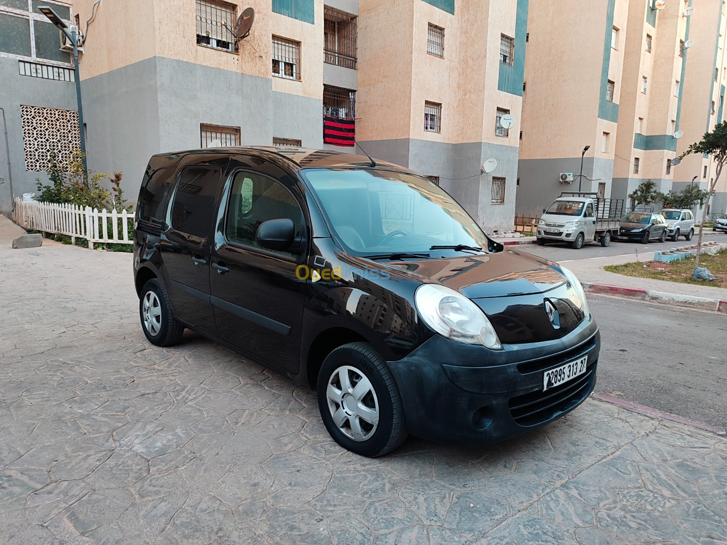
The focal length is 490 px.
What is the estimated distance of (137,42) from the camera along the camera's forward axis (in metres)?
12.9

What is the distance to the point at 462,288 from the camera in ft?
9.43

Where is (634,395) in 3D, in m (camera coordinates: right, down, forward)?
(2.33, 1.06, 4.19)

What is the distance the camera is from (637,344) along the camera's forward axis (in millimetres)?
5781

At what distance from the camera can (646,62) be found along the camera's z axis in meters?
33.4

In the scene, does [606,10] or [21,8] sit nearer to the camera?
[21,8]

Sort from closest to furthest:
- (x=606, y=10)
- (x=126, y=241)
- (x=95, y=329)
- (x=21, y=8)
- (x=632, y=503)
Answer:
(x=632, y=503), (x=95, y=329), (x=126, y=241), (x=21, y=8), (x=606, y=10)

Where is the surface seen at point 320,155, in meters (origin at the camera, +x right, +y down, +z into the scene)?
(-0.36, -0.97, 4.05)

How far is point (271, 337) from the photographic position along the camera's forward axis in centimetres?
358

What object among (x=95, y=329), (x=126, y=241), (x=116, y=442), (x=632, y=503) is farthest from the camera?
(x=126, y=241)

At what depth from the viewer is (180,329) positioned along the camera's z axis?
16.1 ft

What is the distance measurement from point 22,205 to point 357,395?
14.9 meters

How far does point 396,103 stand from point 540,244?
8366mm

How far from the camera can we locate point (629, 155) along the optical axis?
111 feet

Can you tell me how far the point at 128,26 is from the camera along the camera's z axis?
1312 centimetres

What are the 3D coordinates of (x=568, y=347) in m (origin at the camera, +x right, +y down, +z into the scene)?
(1.26, 0.46, 3.00)

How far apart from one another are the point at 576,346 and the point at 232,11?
46.6ft

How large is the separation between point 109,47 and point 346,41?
10.6m

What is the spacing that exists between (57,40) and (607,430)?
59.6 ft

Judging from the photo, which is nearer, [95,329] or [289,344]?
[289,344]

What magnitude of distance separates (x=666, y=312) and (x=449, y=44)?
16.4 m

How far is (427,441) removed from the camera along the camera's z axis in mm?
3344

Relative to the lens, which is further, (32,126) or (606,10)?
(606,10)
